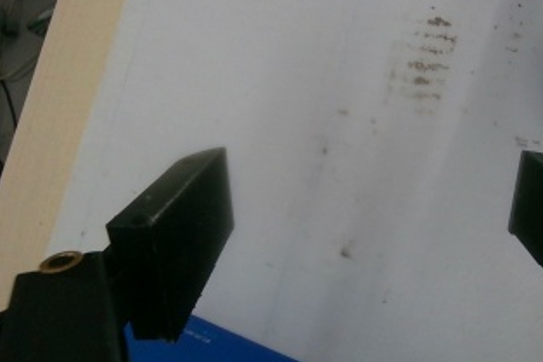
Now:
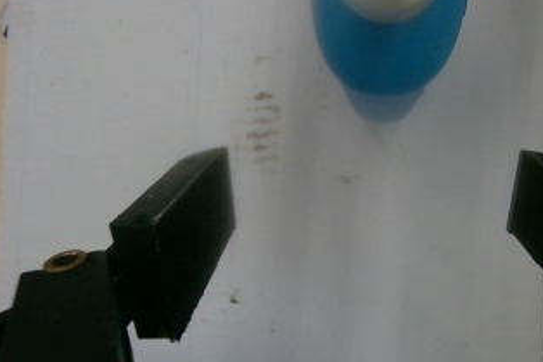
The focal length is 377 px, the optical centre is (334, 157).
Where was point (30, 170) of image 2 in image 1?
[142, 51]
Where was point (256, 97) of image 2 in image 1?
[431, 22]
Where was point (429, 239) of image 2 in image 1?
out of view
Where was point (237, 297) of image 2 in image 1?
[350, 250]
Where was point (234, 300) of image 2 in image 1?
[345, 253]
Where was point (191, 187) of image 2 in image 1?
on the gripper
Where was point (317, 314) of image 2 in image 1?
[447, 295]
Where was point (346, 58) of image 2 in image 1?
moved
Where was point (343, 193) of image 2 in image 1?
[514, 157]
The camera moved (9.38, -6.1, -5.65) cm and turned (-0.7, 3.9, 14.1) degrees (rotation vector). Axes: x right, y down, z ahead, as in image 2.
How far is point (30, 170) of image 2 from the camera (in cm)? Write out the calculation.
Match in image 1: (142, 51)
Lens distortion: small
Corrected for the turn = (142, 51) rotated by (0.7, -3.9, -14.1) degrees = (86, 97)
Disparity in y = 97 − 170 = -73 px
Pixels from centre = 97 − 157 = -60 px
Depth = (focal length × move down − pixels from centre × move ahead) / disparity = (377 × (-6.1) − (-60) × (-5.65)) / (-73) = (-2299.7 − 339) / (-73) = -2638.7 / (-73) = 36.1 cm
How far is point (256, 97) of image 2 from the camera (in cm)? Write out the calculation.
Match in image 1: (431, 22)
Lens distortion: small
Corrected for the turn = (431, 22) rotated by (0.7, -3.9, -14.1) degrees = (369, 2)
Disparity in x = 369 − 256 = 113 px
Pixels from centre = 369 − 334 = 35 px
Depth = (focal length × move right − pixels from centre × move ahead) / disparity = (377 × 9.38 − 35 × (-5.65)) / 113 = (3536.26 − (-197.75)) / 113 = 3734.01 / 113 = 33.0 cm
